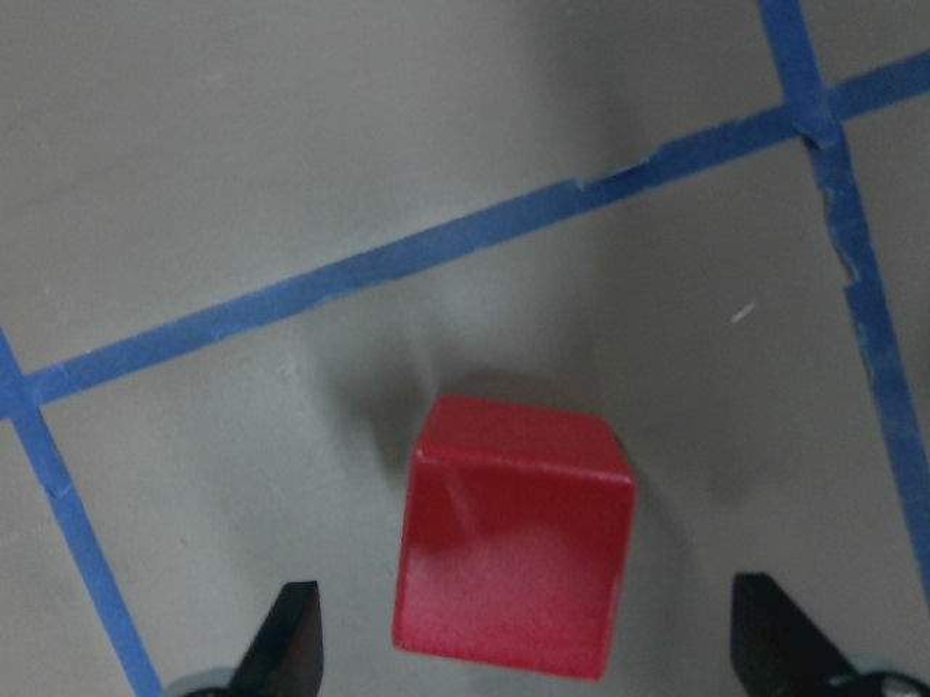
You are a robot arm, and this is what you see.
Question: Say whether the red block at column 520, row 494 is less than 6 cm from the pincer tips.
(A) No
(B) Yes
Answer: B

